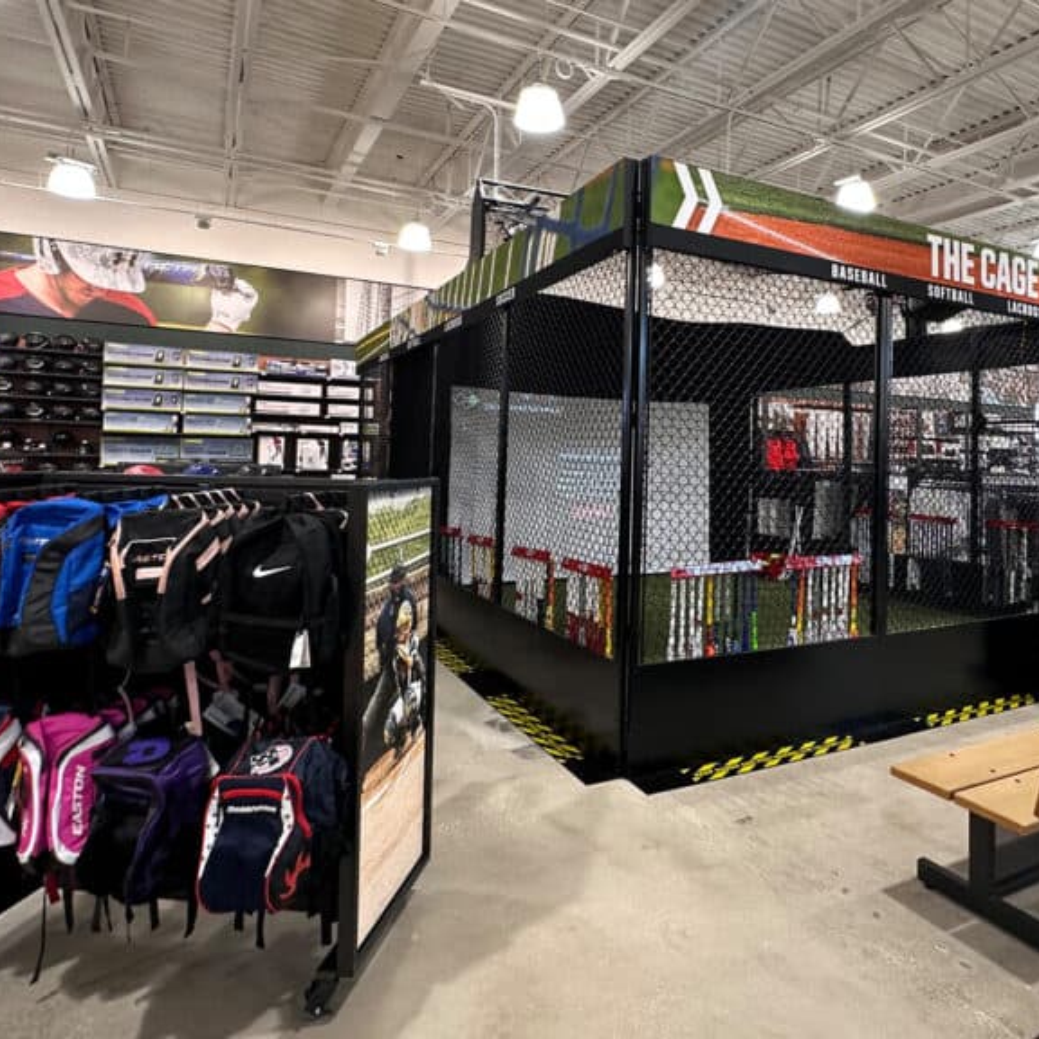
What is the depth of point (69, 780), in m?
1.912
